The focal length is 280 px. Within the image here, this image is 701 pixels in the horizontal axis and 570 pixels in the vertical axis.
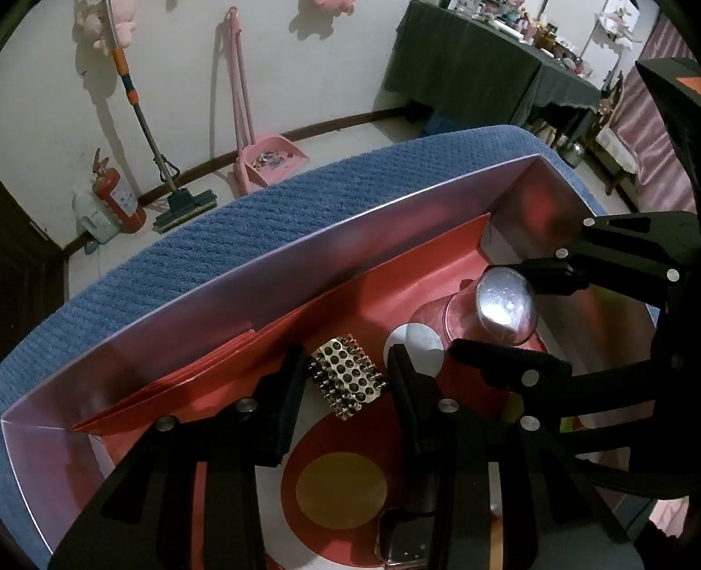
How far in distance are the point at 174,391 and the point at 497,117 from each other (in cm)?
115.8

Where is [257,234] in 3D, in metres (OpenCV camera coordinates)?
(-0.055, -0.030, 0.157)

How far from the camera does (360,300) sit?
12.9cm

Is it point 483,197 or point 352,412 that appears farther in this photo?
point 483,197

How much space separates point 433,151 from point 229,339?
21.0 centimetres

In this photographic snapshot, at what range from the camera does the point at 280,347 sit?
11.9 centimetres

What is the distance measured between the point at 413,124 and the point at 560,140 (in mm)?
1126

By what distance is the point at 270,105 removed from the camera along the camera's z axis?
0.965 metres

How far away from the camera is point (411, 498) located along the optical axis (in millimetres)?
94

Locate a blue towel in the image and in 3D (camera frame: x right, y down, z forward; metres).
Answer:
(257, 218), at (-0.057, -0.040, 0.161)

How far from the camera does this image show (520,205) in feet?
0.485

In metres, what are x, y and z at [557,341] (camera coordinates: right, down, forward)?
(0.142, 0.039, 0.149)

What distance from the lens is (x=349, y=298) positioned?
0.403ft

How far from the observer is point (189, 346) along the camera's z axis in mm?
86

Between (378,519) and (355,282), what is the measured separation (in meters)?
0.116

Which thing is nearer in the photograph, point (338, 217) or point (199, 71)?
point (338, 217)

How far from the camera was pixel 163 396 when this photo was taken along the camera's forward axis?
90mm

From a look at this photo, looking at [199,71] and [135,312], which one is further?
[199,71]
